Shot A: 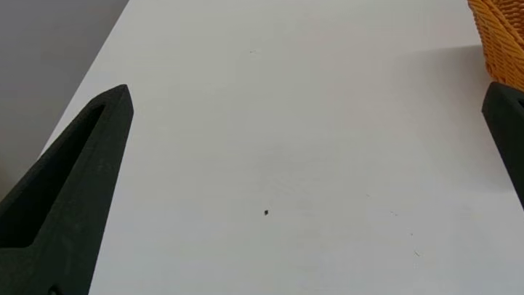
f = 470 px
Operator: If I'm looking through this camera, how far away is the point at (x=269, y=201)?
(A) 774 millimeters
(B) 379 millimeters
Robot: B
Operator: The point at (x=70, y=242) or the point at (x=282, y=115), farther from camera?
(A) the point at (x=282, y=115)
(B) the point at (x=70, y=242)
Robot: A
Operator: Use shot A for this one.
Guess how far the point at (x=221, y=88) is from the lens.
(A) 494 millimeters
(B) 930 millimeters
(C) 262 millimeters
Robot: A
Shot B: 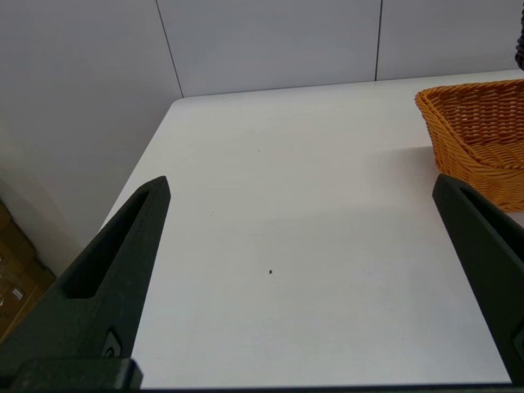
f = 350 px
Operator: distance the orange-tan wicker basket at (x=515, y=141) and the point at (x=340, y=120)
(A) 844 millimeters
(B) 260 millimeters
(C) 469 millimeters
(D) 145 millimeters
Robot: B
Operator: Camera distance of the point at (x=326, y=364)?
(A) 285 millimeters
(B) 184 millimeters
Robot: A
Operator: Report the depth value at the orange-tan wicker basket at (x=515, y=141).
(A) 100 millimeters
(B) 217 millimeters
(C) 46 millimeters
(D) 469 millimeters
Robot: D
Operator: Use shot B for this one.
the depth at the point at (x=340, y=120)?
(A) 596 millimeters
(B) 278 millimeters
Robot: A
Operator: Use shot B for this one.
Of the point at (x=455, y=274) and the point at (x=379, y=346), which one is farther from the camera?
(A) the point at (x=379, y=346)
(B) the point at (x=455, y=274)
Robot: B
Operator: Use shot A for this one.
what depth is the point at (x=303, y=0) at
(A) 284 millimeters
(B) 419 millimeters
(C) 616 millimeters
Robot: C
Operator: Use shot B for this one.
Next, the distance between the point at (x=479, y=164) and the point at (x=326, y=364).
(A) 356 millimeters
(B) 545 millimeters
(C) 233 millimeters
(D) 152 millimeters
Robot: C
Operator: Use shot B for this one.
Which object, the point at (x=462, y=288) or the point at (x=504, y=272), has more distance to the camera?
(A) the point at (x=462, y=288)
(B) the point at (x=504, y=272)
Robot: A
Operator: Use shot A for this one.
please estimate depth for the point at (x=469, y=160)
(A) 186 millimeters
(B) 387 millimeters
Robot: B
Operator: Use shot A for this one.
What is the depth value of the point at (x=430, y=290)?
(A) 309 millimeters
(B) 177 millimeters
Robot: A
